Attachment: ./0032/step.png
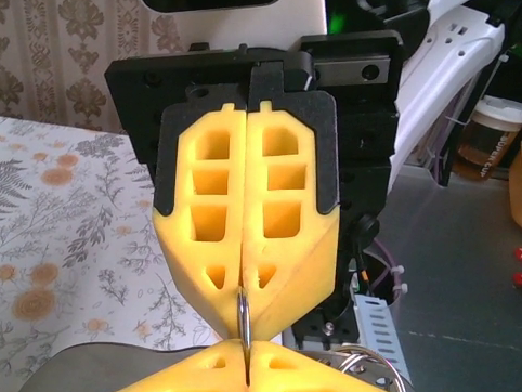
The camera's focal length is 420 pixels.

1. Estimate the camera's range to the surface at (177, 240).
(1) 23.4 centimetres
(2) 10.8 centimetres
(2) 10.8 centimetres
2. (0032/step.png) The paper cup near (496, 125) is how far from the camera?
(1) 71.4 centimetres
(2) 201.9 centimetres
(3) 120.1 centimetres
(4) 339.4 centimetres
(1) 71.4 centimetres
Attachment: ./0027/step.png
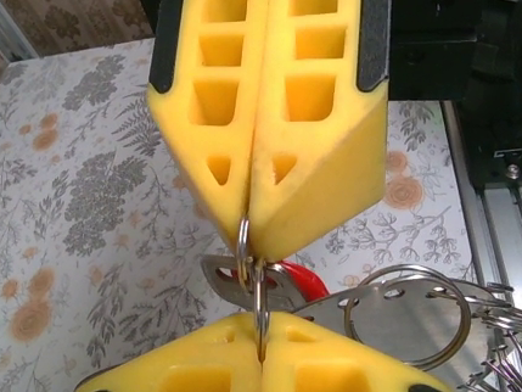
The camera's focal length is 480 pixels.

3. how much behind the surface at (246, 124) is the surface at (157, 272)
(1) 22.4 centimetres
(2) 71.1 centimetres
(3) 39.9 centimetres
(3) 39.9 centimetres
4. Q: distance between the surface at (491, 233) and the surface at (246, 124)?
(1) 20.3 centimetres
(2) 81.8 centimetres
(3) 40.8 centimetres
(3) 40.8 centimetres
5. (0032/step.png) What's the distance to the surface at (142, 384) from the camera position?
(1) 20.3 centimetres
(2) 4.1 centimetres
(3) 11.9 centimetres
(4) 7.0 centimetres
(4) 7.0 centimetres
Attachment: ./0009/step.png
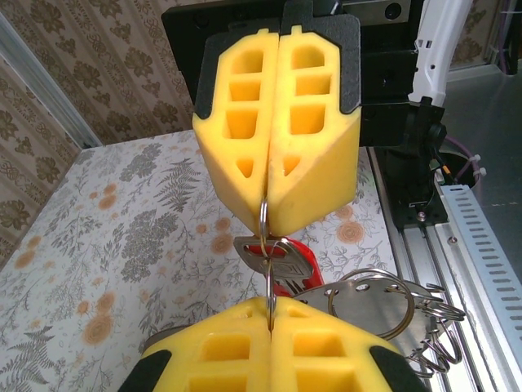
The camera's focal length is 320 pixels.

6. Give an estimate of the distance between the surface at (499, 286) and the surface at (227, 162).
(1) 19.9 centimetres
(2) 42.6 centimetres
(2) 42.6 centimetres
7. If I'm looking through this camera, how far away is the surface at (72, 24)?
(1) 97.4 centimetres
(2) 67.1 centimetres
(2) 67.1 centimetres
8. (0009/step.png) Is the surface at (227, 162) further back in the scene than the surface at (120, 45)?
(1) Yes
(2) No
(2) No
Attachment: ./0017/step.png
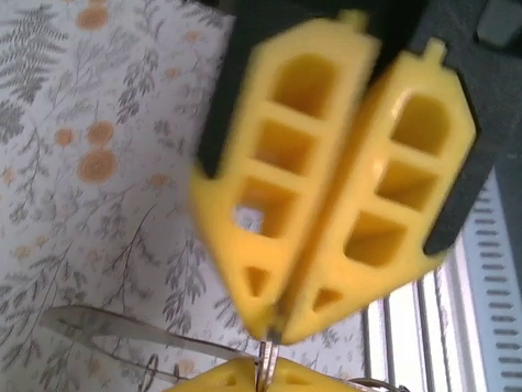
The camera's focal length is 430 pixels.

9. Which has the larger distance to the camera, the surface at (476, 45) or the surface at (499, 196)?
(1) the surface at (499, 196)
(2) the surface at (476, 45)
(1) the surface at (499, 196)
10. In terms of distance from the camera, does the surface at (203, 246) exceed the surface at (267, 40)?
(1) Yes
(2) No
(1) Yes
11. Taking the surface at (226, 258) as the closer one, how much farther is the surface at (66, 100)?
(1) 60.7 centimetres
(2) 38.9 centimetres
(2) 38.9 centimetres
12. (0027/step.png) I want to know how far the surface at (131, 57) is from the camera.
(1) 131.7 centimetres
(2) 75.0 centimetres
(2) 75.0 centimetres
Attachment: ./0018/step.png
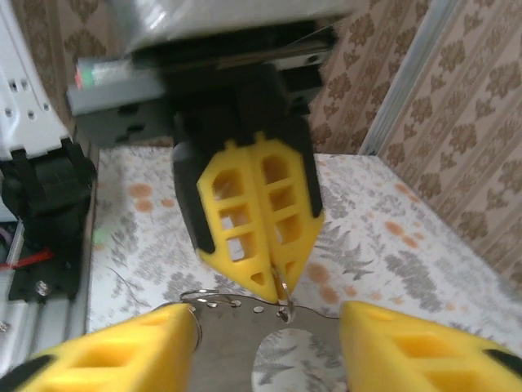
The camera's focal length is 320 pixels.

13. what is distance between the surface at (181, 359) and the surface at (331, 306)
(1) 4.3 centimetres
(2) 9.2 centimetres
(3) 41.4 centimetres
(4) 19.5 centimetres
(3) 41.4 centimetres
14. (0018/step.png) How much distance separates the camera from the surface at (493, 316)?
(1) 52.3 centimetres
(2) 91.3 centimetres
(1) 52.3 centimetres
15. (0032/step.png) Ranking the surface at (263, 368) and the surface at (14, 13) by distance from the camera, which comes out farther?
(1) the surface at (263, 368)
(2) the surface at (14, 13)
(2) the surface at (14, 13)
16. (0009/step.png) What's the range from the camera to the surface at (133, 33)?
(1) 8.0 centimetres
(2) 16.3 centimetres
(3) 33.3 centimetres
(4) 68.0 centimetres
(4) 68.0 centimetres
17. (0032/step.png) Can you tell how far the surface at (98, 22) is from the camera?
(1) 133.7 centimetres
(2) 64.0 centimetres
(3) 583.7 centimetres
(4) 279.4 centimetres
(2) 64.0 centimetres
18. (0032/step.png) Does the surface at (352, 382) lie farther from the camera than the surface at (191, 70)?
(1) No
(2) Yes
(1) No
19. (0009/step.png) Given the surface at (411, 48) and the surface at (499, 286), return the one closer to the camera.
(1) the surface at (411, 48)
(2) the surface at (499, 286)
(1) the surface at (411, 48)
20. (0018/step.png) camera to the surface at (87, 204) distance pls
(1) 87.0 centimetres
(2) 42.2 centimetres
(2) 42.2 centimetres
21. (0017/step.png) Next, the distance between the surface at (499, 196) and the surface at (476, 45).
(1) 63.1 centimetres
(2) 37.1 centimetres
(2) 37.1 centimetres
